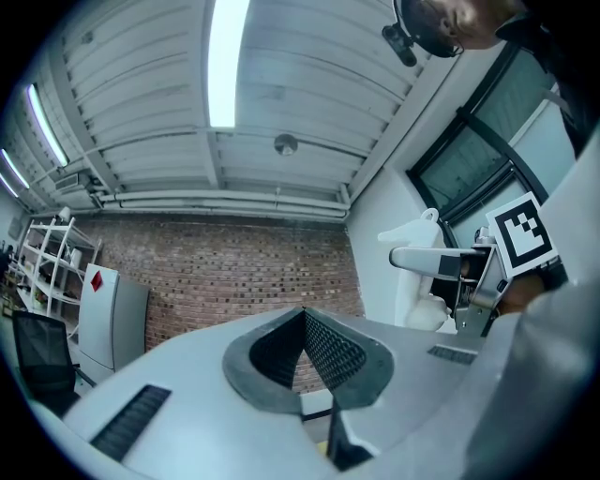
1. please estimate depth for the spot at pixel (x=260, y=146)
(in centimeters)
Approximately 131.1 cm.
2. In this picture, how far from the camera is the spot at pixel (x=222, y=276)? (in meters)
Approximately 1.390 m.
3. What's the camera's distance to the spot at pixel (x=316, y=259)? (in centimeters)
Approximately 178.7 cm.
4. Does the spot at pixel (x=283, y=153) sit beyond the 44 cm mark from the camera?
Yes.
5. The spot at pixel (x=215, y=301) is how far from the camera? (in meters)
Approximately 1.253 m.
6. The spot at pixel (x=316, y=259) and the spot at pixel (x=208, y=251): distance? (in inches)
Approximately 51.4 in.
